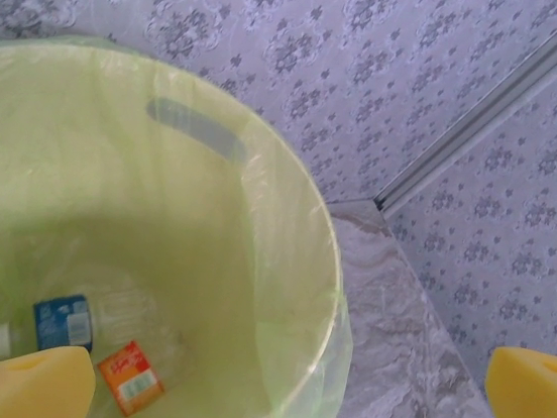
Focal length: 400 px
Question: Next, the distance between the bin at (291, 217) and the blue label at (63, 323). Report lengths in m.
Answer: 0.250 metres.

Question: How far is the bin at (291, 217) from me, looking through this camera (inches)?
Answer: 12.0 inches.

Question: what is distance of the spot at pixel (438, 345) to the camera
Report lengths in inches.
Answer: 26.8 inches.

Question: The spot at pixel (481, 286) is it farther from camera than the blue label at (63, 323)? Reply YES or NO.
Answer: YES.

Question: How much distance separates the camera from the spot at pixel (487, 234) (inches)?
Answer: 27.7 inches.

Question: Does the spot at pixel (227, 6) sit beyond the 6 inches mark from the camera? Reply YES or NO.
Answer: YES.

